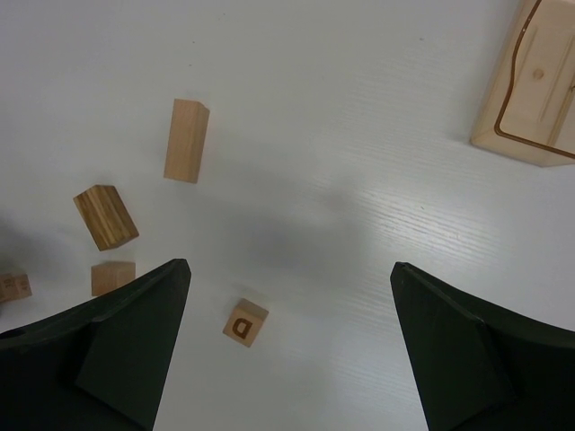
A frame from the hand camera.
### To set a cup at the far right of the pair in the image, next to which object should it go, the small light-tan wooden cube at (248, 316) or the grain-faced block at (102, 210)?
the small light-tan wooden cube

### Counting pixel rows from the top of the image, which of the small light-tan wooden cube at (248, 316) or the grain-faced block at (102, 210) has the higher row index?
the small light-tan wooden cube

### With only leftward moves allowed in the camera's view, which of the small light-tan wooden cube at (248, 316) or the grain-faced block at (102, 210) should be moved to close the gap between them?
the small light-tan wooden cube

